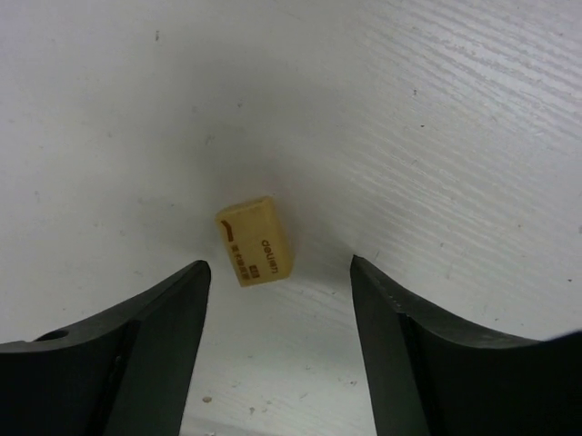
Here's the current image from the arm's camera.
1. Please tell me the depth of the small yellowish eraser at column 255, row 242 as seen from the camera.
around 5.7 in
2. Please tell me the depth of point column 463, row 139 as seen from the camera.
around 5.2 in
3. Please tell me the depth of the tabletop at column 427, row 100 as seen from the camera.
around 5.1 in
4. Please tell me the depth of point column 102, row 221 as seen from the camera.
around 6.5 in
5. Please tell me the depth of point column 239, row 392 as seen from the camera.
around 7.4 in
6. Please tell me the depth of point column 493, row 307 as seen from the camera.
around 6.0 in
